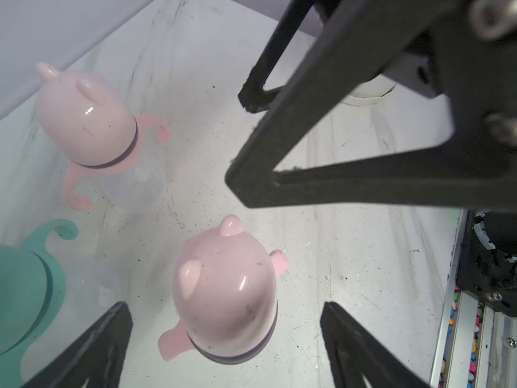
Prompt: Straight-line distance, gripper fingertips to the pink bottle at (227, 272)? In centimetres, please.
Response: 2.2

